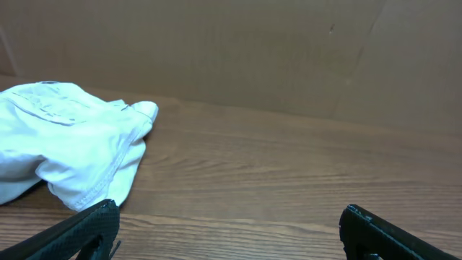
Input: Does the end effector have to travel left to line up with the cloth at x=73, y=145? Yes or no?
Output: yes
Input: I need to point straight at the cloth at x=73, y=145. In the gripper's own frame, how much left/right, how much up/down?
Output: left: 7.0 inches; down: 2.3 inches
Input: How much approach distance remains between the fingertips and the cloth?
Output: roughly 6.2 inches
